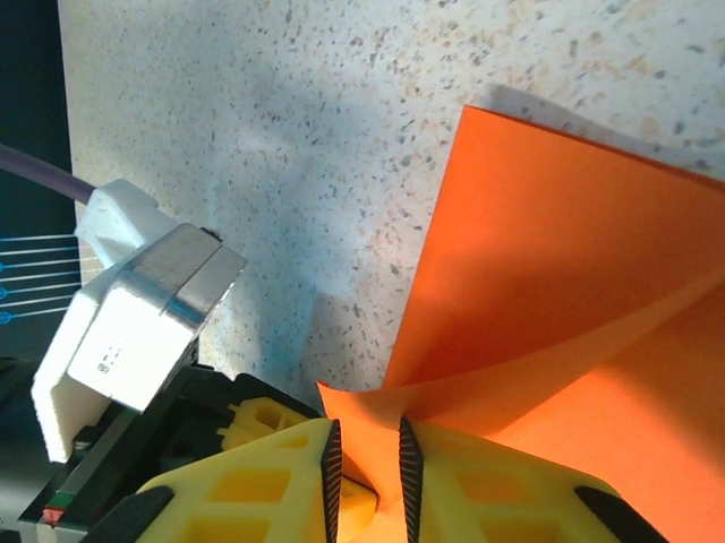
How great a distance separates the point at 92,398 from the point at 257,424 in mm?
55

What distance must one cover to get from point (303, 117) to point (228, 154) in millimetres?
68

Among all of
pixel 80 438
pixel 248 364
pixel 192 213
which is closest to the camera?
pixel 80 438

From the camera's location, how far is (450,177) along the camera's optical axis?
0.12 metres

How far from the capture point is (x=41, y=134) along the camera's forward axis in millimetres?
526

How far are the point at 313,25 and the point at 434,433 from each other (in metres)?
0.15

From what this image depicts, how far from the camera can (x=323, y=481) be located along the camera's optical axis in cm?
6.8

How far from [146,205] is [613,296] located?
138 mm

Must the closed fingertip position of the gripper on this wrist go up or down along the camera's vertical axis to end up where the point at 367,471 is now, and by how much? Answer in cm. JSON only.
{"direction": "down", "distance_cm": 3.4}

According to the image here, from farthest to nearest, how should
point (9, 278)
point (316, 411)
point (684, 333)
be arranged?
point (9, 278) > point (316, 411) > point (684, 333)

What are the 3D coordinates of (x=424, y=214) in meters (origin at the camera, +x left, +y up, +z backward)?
(-0.018, 0.019, -0.136)

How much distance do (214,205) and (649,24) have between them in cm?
21.3

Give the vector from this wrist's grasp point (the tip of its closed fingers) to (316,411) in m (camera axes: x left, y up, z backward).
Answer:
(0.021, -0.021, -0.090)

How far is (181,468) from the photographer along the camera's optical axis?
2.66 inches

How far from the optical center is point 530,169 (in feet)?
0.35

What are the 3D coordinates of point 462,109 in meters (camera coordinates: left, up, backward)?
(-0.027, 0.045, -0.119)

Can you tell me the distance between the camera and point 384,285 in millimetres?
153

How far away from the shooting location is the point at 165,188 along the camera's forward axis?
11.83 inches

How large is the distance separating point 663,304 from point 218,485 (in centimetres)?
8.9

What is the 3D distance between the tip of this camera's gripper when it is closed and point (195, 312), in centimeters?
5.3

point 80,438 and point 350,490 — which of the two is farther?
point 350,490

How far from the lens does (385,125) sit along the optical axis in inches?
5.61

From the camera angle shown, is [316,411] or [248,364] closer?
[316,411]

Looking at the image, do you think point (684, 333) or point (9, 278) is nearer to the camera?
point (684, 333)

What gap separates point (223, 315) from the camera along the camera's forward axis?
0.26m

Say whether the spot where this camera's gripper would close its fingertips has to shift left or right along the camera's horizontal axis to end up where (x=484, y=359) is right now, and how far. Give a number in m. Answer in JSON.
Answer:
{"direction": "right", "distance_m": 0.032}

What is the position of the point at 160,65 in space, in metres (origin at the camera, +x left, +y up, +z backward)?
(0.129, 0.134, -0.279)
